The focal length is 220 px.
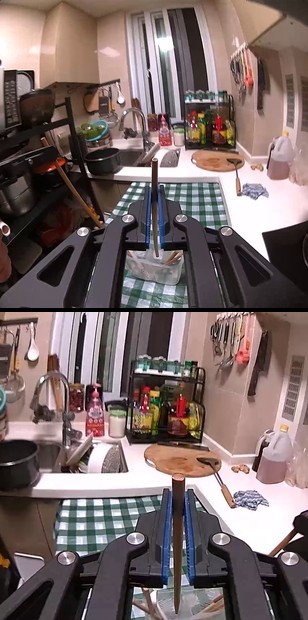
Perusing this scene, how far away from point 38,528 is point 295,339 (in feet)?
4.426

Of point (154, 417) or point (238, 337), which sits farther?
point (154, 417)

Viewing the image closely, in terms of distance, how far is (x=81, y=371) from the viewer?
117.6 centimetres

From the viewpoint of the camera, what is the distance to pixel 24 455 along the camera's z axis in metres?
0.733

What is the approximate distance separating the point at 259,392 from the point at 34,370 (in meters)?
1.145

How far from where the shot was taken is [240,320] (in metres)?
0.766

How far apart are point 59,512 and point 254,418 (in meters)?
0.864

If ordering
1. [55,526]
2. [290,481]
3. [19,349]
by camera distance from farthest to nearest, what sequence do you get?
1. [19,349]
2. [290,481]
3. [55,526]

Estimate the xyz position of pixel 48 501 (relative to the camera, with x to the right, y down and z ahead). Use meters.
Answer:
(-0.380, 0.136, 0.726)

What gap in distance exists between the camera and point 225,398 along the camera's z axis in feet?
3.199

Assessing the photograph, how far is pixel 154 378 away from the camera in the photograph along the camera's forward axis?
1.124 m

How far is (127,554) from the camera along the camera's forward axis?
75mm

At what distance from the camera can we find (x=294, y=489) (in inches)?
31.75

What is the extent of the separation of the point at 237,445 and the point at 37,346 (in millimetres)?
1146

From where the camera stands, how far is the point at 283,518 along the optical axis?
24.96 inches

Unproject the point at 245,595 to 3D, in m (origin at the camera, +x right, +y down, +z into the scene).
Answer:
(0.025, 0.039, 0.053)

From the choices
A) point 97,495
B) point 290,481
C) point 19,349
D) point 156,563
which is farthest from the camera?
point 19,349

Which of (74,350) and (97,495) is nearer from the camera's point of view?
(97,495)

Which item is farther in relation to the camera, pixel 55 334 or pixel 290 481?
pixel 55 334

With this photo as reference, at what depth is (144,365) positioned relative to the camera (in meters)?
1.025

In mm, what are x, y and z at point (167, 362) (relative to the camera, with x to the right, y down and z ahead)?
(63, -525, 1044)

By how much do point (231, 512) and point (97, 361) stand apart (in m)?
1.073

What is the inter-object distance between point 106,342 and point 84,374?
229 millimetres
